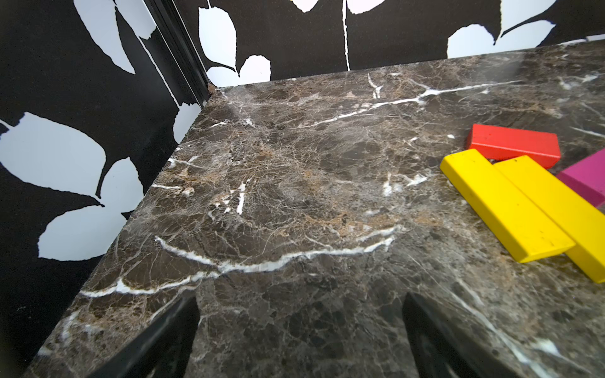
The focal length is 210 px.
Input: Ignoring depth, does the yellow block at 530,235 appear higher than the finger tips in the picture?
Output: Yes.
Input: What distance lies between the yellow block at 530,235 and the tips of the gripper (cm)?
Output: I'd put it at 16.3 cm.
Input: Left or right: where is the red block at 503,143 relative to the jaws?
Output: Should be right.
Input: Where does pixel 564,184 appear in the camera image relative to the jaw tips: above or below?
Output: Pixel 564,184 appears above the jaw tips in the camera image.
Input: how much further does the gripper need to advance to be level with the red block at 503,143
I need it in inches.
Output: The red block at 503,143: 4.9 in.
